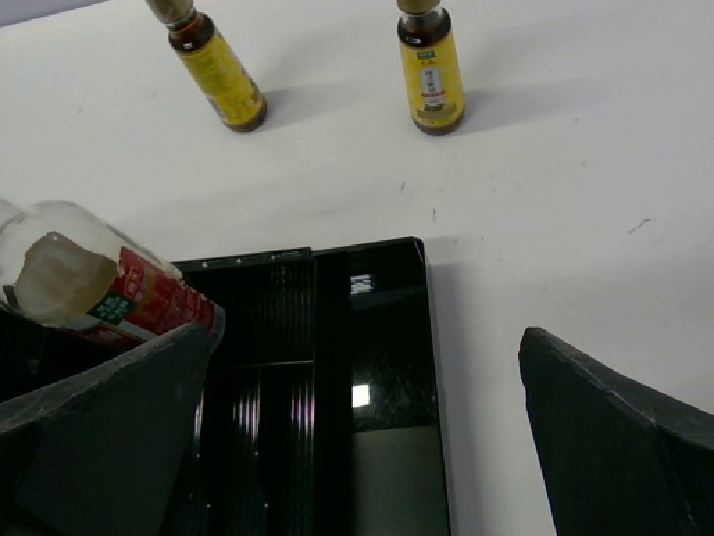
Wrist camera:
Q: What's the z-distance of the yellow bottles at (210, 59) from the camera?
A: about 16.5 in
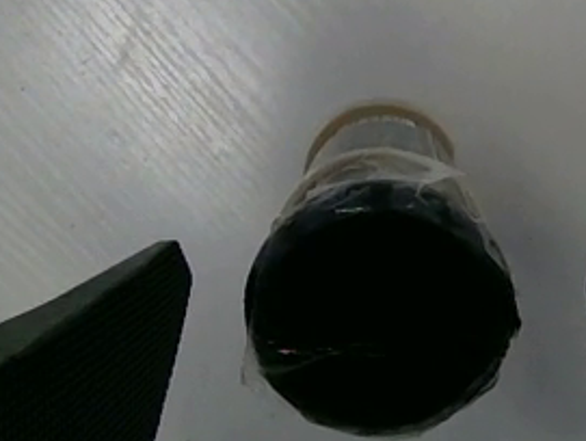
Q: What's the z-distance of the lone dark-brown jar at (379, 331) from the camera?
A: about 4.8 in
